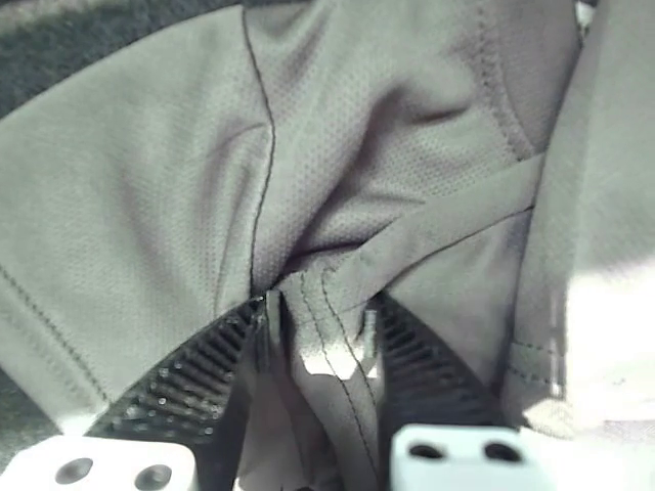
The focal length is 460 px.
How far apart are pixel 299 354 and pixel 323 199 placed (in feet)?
0.155

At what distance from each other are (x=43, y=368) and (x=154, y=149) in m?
0.075

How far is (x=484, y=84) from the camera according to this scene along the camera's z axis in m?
0.135

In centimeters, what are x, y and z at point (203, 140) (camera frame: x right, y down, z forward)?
(-3.2, -2.8, 13.3)

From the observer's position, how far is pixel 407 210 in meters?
0.143

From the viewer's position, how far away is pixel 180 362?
112 mm

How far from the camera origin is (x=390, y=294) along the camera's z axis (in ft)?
0.470

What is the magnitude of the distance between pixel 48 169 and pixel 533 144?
0.144 meters

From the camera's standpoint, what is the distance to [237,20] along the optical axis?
5.04 inches

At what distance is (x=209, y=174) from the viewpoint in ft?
0.445

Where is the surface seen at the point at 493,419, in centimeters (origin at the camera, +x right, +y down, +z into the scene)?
(3.6, 3.7, 9.5)

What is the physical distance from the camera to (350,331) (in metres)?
0.139

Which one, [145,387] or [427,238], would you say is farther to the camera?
[427,238]

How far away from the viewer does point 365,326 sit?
0.138m

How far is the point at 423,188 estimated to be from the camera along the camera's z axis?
0.143 metres

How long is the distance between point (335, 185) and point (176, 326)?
2.58 inches

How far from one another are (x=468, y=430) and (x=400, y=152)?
0.081m

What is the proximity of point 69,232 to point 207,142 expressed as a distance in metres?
0.049

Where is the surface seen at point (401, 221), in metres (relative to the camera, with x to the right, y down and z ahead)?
(0.026, -0.005, 0.142)
